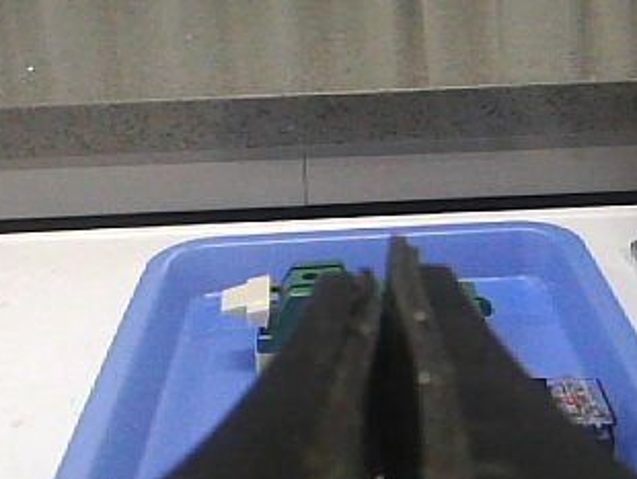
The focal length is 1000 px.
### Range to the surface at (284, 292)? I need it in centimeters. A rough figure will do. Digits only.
54

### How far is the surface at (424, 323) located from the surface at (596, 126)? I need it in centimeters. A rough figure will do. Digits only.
64

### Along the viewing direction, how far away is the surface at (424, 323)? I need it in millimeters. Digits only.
101

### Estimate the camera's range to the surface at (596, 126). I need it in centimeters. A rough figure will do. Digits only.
71

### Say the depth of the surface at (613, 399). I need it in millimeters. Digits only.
482

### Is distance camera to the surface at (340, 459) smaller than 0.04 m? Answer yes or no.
No.

